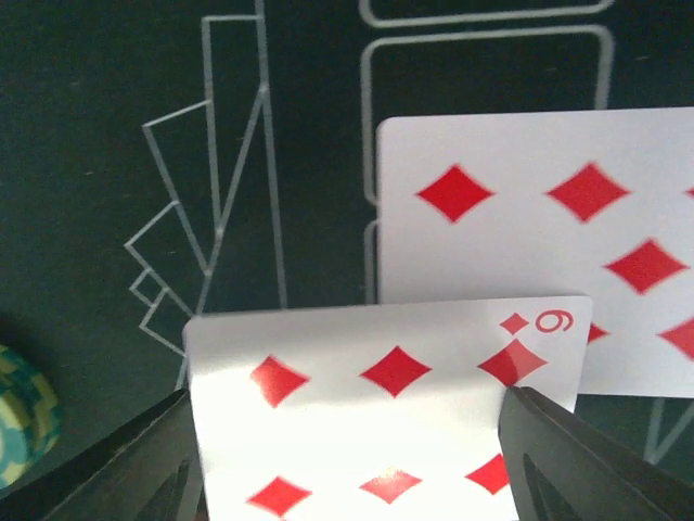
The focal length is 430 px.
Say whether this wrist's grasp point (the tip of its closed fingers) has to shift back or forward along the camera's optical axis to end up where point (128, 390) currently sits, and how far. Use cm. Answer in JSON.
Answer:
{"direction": "forward", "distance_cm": 1.9}

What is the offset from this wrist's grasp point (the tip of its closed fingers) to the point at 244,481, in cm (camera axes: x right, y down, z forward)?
(-2.5, 1.7, 0.1)

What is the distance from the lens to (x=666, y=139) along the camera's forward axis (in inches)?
3.18

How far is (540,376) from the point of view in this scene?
0.093 m

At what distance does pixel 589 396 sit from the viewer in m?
0.098

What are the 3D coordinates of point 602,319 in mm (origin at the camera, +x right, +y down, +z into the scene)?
(57, 13, 92)

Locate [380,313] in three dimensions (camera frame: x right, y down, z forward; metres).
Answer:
(0.008, 0.011, 0.091)

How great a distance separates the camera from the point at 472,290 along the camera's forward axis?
3.70 inches

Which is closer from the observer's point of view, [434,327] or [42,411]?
[434,327]

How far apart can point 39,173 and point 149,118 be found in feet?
0.105

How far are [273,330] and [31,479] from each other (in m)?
0.104

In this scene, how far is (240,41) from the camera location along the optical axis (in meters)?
0.086

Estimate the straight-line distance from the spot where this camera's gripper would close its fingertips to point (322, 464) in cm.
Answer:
1.5

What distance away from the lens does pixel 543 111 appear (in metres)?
0.082

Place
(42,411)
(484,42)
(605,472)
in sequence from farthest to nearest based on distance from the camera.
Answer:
(42,411)
(484,42)
(605,472)

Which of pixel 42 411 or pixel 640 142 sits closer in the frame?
pixel 640 142

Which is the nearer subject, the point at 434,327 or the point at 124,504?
the point at 124,504

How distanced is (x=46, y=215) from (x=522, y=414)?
117mm

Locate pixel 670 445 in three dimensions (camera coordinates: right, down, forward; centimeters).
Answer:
(7.7, 4.3, 9.9)

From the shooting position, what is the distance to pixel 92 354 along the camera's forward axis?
0.113m

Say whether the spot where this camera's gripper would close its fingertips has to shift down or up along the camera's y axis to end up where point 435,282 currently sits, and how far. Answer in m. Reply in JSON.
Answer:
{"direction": "up", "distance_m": 0.029}

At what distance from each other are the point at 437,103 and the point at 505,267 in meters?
0.037

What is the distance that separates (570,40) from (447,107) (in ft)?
0.082

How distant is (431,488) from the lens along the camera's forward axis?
9.9cm

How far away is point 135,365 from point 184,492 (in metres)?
0.042

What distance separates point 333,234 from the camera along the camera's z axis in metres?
0.095

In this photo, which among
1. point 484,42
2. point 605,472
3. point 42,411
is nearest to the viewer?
point 605,472
